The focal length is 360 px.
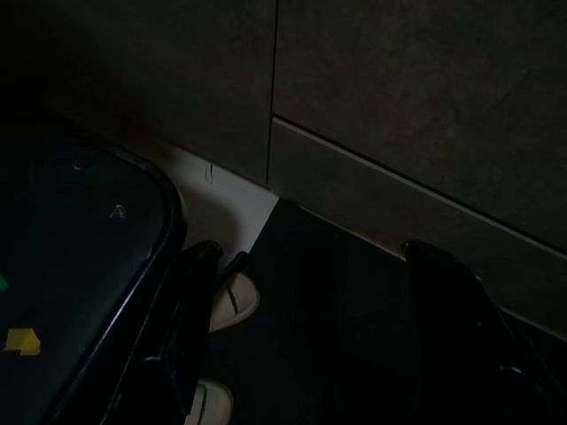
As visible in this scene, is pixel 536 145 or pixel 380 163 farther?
pixel 380 163

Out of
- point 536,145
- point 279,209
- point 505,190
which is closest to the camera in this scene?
point 536,145

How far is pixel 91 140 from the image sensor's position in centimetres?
36.5

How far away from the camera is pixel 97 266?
1.063ft

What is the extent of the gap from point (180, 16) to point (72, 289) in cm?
27.8

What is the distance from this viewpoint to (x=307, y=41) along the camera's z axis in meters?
0.304

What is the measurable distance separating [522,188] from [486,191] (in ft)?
0.117

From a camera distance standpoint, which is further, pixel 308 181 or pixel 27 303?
pixel 308 181

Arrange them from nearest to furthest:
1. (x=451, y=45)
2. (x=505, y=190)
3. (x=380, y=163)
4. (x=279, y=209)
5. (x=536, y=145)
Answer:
(x=451, y=45)
(x=536, y=145)
(x=505, y=190)
(x=380, y=163)
(x=279, y=209)

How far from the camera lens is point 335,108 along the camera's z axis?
370 millimetres

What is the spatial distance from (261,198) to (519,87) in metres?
0.565

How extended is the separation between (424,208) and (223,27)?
31.9cm

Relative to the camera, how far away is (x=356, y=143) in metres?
0.409

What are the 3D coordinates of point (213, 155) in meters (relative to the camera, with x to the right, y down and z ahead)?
(-0.136, -0.105, 0.675)

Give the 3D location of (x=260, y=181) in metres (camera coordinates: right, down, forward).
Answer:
(-0.049, -0.058, 0.681)

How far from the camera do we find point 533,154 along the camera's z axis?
0.299 metres

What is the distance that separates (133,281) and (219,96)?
0.833 ft

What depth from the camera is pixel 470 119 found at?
29.7 centimetres

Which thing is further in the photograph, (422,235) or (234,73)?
(422,235)

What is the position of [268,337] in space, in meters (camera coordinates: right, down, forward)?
(-0.032, 0.242, 0.689)

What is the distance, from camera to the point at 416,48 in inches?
10.27

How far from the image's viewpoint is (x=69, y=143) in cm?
36.1

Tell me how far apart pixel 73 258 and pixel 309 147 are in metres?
0.291
